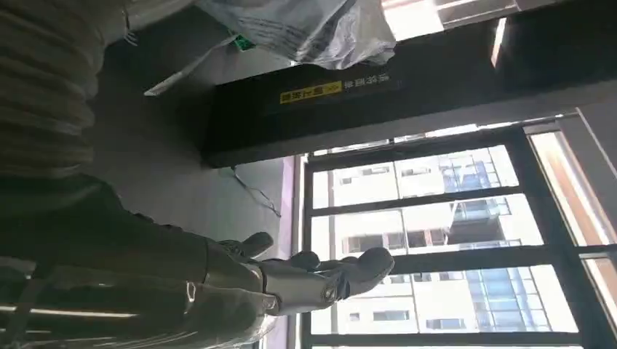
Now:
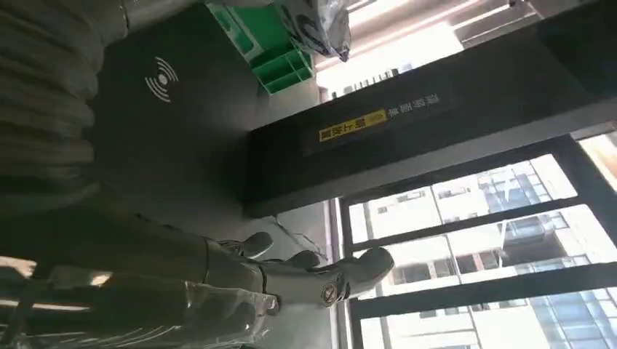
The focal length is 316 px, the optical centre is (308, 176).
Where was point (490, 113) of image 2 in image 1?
[429, 96]
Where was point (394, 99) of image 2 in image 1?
[352, 73]
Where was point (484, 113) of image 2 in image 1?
[425, 95]
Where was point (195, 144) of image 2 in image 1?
[158, 91]
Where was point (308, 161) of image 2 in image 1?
[266, 121]
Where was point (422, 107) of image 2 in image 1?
[373, 83]
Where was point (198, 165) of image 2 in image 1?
[160, 111]
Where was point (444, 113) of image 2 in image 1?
[392, 91]
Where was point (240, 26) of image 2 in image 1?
out of view
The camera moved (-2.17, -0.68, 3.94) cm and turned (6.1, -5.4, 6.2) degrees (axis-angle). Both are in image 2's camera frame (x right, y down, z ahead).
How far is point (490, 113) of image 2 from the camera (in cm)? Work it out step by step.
In image 1: (429, 96)
Lens distortion: small
With the camera's turn undone = (429, 96) rotated by (-6.1, 5.4, -6.2) degrees = (453, 114)
Shift in x = 453 - 490 = -37 px
Pixels from centre = 453 - 308 = 145 px
Depth = (focal length × move right - pixels from centre × move ahead) / shift = (316 × (-2.17) - 145 × 3.94) / (-37) = (-685.72 - 571.3) / (-37) = -1257.02 / (-37) = 34.0 cm
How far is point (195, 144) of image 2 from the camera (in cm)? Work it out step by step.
In image 1: (158, 91)
Lens distortion: small
With the camera's turn undone = (158, 91) rotated by (-6.1, 5.4, -6.2) degrees = (190, 143)
Shift in x = 190 - 195 = -5 px, too small to triangulate
Depth by eye ≈ 38.0 cm
